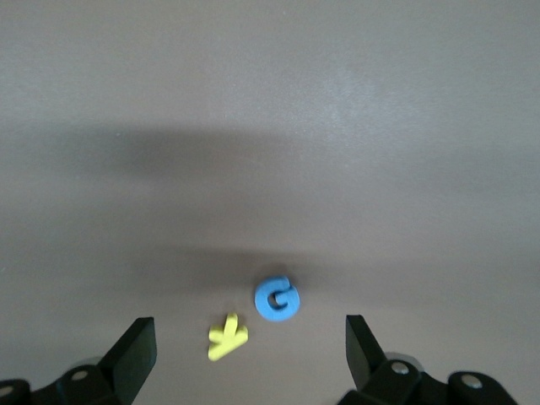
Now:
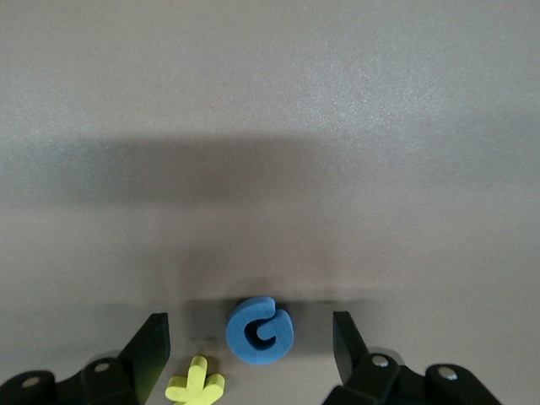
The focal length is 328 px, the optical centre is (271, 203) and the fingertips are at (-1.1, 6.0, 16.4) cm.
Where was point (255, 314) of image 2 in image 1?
[275, 287]
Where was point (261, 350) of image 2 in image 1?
[278, 311]
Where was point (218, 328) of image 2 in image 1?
[245, 293]
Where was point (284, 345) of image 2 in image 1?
[293, 309]
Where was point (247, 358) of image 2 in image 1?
[268, 316]
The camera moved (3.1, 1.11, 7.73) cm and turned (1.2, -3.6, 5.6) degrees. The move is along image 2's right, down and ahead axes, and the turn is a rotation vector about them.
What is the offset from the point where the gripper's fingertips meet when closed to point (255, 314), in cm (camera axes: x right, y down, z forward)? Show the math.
In image 1: (275, 287)
Lens distortion: small
With the camera's turn undone = (275, 287) rotated by (-1.2, 3.6, -5.6) degrees = (304, 293)
Shift in x = 304 − 255 = 49 px
Pixels from centre = 304 − 271 = 33 px
Depth = (focal length × move right − pixels from centre × move ahead) / shift = (328 × 3.1 − 33 × 7.73) / 49 = (1016.8 − 255.09) / 49 = 761.71 / 49 = 15.5 cm
Right of the camera = (x − centre x) × depth / focal length = (255 − 271) × 15.5 / 328 = -0.8 cm
Down from the camera = (y − centre y) × depth / focal length = (314 − 203) × 15.5 / 328 = 5.2 cm
From the fingertips = (right, down, depth) − fingertips = (-0.8, 5.2, 15.5) − (-1.1, 6.0, 16.4) = (0.3, -0.8, -0.9) cm
Is that point where the fingertips would close? yes
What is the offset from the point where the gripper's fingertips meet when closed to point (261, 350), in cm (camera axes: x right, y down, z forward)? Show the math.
In image 1: (278, 311)
Lens distortion: small
With the camera's turn undone = (278, 311) rotated by (-1.2, 3.6, -5.6) degrees = (310, 317)
Shift in x = 310 − 261 = 49 px
Pixels from centre = 310 − 271 = 39 px
Depth = (focal length × move right − pixels from centre × move ahead) / shift = (328 × 3.1 − 39 × 7.73) / 49 = (1016.8 − 301.47) / 49 = 715.33 / 49 = 14.6 cm
Right of the camera = (x − centre x) × depth / focal length = (261 − 271) × 14.6 / 328 = -0.4 cm
Down from the camera = (y − centre y) × depth / focal length = (350 − 203) × 14.6 / 328 = 6.5 cm
From the fingertips = (right, down, depth) − fingertips = (-0.4, 6.5, 14.6) − (-1.1, 6.0, 16.4) = (0.7, 0.5, -1.8) cm
Is that point where the fingertips would close? yes
